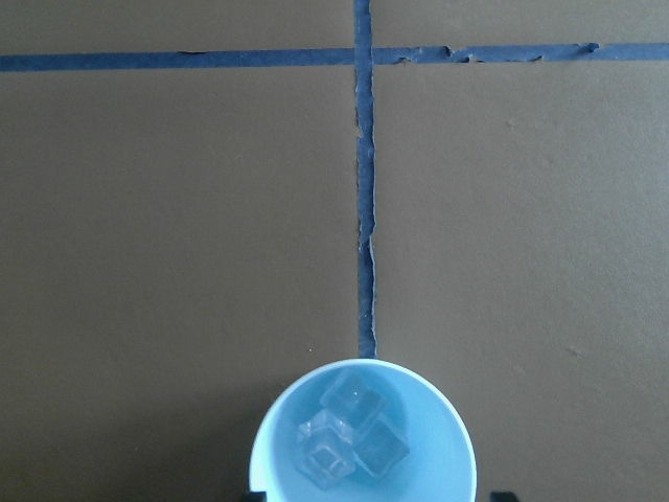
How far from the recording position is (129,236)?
0.26m

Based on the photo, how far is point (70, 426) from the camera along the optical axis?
250 millimetres

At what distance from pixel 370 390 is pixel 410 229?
0.09 metres

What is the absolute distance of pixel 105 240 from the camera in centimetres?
26.1

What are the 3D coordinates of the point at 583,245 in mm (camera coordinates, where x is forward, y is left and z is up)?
(257, -132, 2)

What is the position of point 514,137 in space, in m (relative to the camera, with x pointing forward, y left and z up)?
(0.264, -0.098, 0.061)

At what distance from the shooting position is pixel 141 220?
262mm

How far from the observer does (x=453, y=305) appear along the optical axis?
25.4 centimetres

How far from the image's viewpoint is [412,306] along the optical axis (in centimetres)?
25.5

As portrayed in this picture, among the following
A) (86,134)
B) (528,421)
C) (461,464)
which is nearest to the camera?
(461,464)

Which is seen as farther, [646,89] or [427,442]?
[646,89]

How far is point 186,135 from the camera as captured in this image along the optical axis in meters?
0.27

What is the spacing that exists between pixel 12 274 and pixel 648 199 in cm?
34.5

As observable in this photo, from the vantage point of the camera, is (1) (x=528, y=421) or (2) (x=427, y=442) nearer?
(2) (x=427, y=442)

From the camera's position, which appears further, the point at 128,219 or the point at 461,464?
the point at 128,219

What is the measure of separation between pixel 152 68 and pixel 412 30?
0.15 m

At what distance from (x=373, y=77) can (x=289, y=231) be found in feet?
0.32

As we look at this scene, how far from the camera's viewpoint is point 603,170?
262mm

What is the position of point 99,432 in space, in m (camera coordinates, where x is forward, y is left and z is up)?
(0.249, 0.122, -0.095)

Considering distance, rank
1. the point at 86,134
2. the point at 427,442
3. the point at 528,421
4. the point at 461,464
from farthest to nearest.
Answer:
the point at 86,134
the point at 528,421
the point at 427,442
the point at 461,464

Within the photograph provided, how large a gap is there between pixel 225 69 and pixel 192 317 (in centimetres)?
13.8

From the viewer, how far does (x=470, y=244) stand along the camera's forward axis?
25.8cm

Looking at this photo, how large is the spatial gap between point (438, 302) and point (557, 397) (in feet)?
0.25
